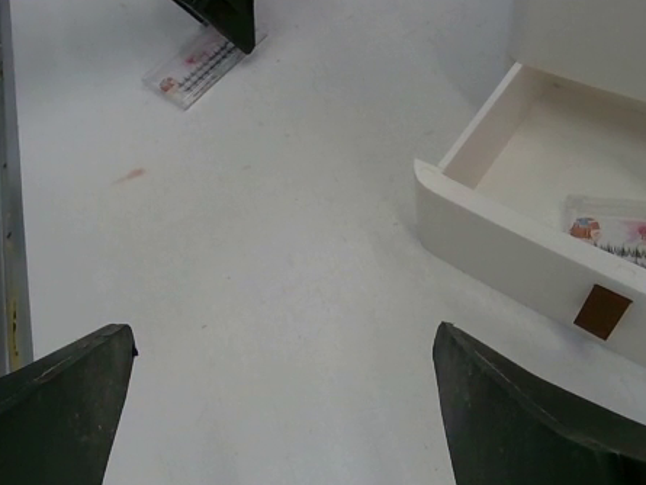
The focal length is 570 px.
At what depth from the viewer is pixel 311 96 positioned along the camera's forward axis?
51.1cm

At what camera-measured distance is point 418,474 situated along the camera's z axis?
33.1 centimetres

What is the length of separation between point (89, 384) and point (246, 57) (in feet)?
1.59

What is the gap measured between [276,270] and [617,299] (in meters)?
0.23

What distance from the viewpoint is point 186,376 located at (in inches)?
15.36

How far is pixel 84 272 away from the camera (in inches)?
17.92

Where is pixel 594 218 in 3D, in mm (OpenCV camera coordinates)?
(187, -16, 397)

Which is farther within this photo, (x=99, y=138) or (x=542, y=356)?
(x=99, y=138)

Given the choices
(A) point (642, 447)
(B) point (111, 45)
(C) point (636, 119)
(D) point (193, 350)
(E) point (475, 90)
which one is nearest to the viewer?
(A) point (642, 447)

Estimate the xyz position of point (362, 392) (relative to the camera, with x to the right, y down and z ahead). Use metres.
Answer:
(0.025, 0.097, 0.363)

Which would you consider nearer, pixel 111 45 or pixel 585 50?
pixel 585 50

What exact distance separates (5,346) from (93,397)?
37.6cm

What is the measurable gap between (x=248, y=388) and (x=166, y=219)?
0.551 feet

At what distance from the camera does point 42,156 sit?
53.7cm

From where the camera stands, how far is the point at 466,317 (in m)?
0.38

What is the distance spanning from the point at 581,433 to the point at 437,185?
0.27 meters

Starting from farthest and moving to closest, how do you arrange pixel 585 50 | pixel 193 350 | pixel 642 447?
pixel 193 350, pixel 585 50, pixel 642 447

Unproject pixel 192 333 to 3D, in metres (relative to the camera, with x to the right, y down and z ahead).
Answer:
(-0.095, 0.066, 0.408)

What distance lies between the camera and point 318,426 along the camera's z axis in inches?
14.02

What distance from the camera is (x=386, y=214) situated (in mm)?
432

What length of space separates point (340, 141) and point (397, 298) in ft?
0.50

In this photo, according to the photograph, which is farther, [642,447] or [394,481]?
[394,481]

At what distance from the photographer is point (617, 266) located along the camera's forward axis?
0.30m
